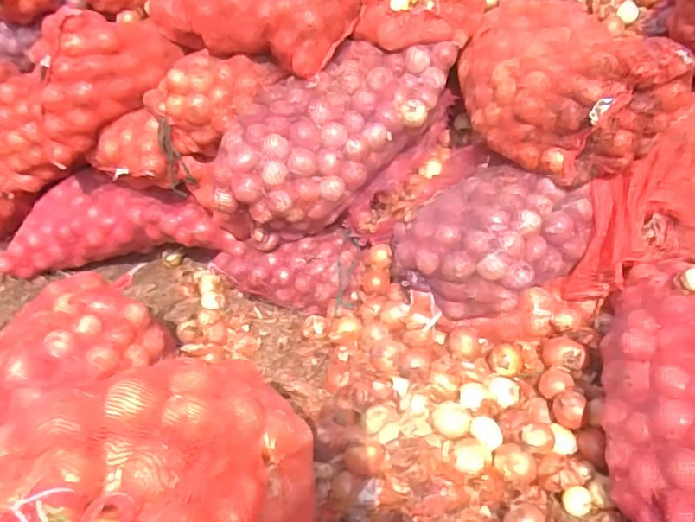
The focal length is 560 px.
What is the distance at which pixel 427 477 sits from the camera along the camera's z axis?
3.670 ft

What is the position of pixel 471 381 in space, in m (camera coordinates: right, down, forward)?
(0.275, 0.267, 1.242)

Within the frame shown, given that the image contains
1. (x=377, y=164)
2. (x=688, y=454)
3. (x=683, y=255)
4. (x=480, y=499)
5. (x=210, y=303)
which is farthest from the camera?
(x=210, y=303)

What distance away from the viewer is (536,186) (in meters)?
1.249

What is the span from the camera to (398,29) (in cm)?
144.2

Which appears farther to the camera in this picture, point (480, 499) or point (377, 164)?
point (377, 164)

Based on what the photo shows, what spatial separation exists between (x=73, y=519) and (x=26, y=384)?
64.9 centimetres

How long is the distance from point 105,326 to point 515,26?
1.245 m

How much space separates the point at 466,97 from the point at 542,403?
789 millimetres

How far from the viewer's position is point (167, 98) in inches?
56.02

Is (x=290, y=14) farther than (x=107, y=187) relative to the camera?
No

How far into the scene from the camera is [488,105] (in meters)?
1.356

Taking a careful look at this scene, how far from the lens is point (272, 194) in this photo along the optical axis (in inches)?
51.22

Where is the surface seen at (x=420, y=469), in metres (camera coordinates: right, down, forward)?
(0.147, 0.419, 1.126)

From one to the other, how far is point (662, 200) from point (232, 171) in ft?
3.109

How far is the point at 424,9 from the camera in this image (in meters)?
1.425

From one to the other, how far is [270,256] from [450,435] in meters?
0.646

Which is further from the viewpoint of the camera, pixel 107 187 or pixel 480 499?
pixel 107 187

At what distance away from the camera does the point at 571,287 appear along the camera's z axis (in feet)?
4.215

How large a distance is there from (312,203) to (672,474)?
0.886m

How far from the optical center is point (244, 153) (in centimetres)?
129.3

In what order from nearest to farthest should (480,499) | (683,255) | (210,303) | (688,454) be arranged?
(688,454), (480,499), (683,255), (210,303)

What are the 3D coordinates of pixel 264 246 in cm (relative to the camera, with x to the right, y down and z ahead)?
(-21.4, -3.7, 145.1)
